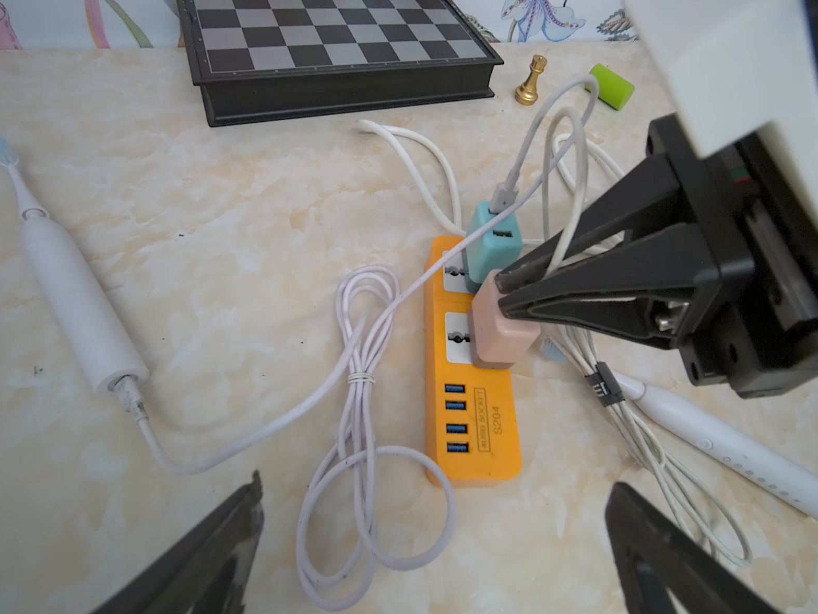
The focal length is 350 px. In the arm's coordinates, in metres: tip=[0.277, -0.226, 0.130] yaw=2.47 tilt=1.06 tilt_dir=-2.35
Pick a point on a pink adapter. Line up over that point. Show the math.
Pink adapter: at (498, 337)
Spot straight below the gripper: (397, 527)
Offset right in the image ≈ 0.042 m
Offset up in the image ≈ 0.078 m
Image right, in the arm's axes = (cos(yaw), sin(yaw)) = (cos(2.47), sin(2.47)) = (-0.783, 0.622)
Image up, in the arm's axes = (-sin(yaw), cos(yaw)) = (-0.622, -0.783)
Move = offset right × image right + offset up × image up = 0.042 × (-0.783, 0.622) + 0.078 × (-0.622, -0.783) = (-0.081, -0.035) m
Goal = tip + move = (0.277, -0.226) + (-0.081, -0.035) = (0.196, -0.261) m
Length of the move = √((-0.081)² + (-0.035)²) = 0.088 m
Already lined up (within 0.02 m)? 0.088 ≥ 0.02, so no
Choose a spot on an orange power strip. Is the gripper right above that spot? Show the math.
Orange power strip: at (474, 435)
Spot straight below the gripper: (397, 527)
Offset right in the image ≈ 0.037 m
Offset up in the image ≈ 0.040 m
Image right, in the arm's axes = (cos(yaw), sin(yaw)) = (cos(2.47), sin(2.47)) = (-0.783, 0.622)
Image up, in the arm's axes = (-sin(yaw), cos(yaw)) = (-0.622, -0.783)
Move = offset right × image right + offset up × image up = 0.037 × (-0.783, 0.622) + 0.040 × (-0.622, -0.783) = (-0.054, -0.008) m
Goal = tip + move = (0.277, -0.226) + (-0.054, -0.008) = (0.223, -0.234) m
Length of the move = √((-0.054)² + (-0.008)²) = 0.055 m
Lined up (within 0.02 m)? 0.055 ≥ 0.02, so no
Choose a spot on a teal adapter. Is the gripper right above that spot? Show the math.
Teal adapter: at (493, 250)
Spot straight below the gripper: (397, 527)
Offset right in the image ≈ 0.042 m
Offset up in the image ≈ 0.128 m
Image right, in the arm's axes = (cos(yaw), sin(yaw)) = (cos(2.47), sin(2.47)) = (-0.783, 0.622)
Image up, in the arm's axes = (-sin(yaw), cos(yaw)) = (-0.622, -0.783)
Move = offset right × image right + offset up × image up = 0.042 × (-0.783, 0.622) + 0.128 × (-0.622, -0.783) = (-0.113, -0.074) m
Goal = tip + move = (0.277, -0.226) + (-0.113, -0.074) = (0.164, -0.300) m
Length of the move = √((-0.113)² + (-0.074)²) = 0.135 m
Lined up (within 0.02 m)? 0.135 ≥ 0.02, so no
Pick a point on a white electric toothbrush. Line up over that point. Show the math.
White electric toothbrush: at (79, 293)
Spot straight below the gripper: (397, 527)
Offset right in the image ≈ -0.199 m
Offset up in the image ≈ 0.112 m
Image right, in the arm's axes = (cos(yaw), sin(yaw)) = (cos(2.47), sin(2.47)) = (-0.783, 0.622)
Image up, in the arm's axes = (-sin(yaw), cos(yaw)) = (-0.622, -0.783)
Move = offset right × image right + offset up × image up = -0.199 × (-0.783, 0.622) + 0.112 × (-0.622, -0.783) = (0.086, -0.211) m
Goal = tip + move = (0.277, -0.226) + (0.086, -0.211) = (0.363, -0.437) m
Length of the move = √(0.086² + (-0.211)²) = 0.228 m
Already lined up (within 0.02 m)? 0.228 ≥ 0.02, so no
